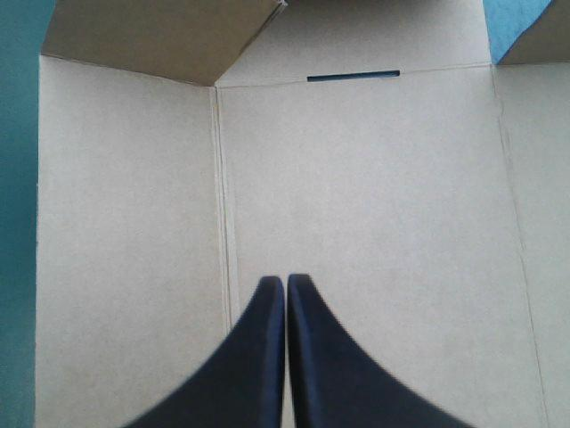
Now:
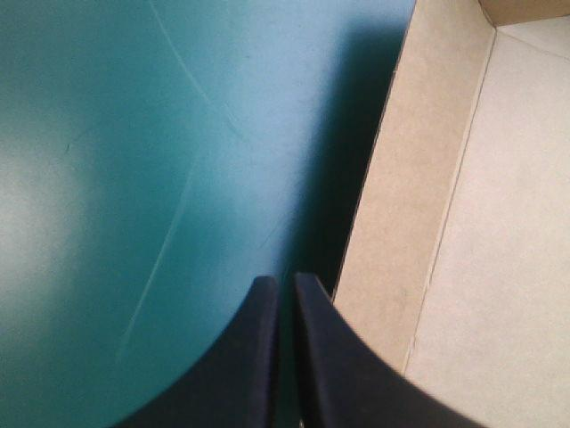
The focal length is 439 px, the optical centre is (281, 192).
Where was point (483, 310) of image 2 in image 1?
hidden
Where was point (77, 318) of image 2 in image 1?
out of view
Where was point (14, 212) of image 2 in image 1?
out of view
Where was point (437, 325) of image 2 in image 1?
hidden
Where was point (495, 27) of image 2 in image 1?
[211, 85]
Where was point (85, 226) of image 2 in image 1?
out of view
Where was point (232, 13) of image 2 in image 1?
out of view
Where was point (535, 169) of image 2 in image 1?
[309, 197]
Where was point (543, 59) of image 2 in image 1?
[278, 91]
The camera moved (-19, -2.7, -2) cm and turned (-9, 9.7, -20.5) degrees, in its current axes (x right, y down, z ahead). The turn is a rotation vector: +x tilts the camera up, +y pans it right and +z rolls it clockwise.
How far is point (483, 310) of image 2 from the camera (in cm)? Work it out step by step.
Match in image 1: hidden, so can't triangulate
Estimated depth ≈ 28.8 cm
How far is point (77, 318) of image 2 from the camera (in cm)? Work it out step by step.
Match in image 1: out of view, so can't triangulate
Estimated depth ≈ 23.5 cm
